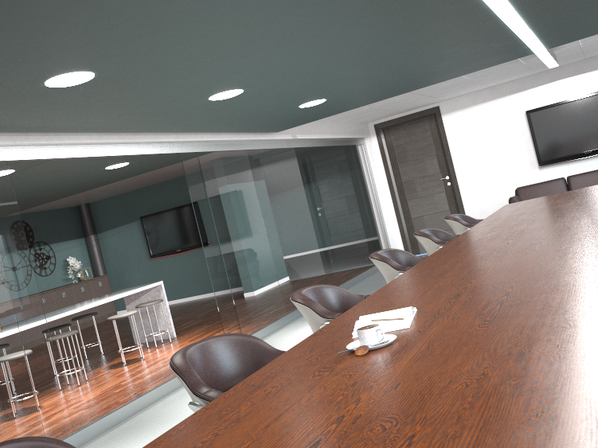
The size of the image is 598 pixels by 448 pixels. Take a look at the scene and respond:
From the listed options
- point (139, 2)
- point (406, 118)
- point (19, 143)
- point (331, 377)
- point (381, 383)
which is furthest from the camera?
point (406, 118)

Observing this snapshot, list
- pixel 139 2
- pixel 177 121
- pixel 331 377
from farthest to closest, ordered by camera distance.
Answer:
pixel 177 121 → pixel 139 2 → pixel 331 377

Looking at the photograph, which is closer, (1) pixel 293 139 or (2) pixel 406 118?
(1) pixel 293 139

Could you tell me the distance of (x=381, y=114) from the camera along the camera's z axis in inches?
403

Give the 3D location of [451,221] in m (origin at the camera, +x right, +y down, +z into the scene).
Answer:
(1.34, -0.02, 6.27)

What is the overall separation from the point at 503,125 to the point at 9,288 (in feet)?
25.9

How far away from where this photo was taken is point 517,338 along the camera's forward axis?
173cm

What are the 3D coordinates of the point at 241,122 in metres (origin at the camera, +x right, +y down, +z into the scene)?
(-0.53, -0.93, 6.44)

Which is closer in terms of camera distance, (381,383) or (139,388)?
(381,383)

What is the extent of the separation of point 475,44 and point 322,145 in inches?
160

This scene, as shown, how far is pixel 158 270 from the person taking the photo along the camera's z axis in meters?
13.0

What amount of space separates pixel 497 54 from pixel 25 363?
4.56 m

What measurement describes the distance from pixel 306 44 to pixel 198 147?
106 inches

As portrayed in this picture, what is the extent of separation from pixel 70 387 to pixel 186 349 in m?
4.75

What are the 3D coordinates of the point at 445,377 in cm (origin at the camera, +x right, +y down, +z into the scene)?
(31, 33, 154)

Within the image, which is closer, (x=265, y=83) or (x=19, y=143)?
(x=19, y=143)

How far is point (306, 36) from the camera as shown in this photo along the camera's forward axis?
3811 mm

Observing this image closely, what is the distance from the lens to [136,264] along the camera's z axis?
13.2m

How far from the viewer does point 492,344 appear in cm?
173

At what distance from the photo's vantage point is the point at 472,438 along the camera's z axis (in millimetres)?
1159

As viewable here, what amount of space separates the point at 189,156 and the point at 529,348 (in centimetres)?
509

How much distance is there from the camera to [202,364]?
8.01 feet

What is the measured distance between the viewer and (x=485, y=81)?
31.0ft
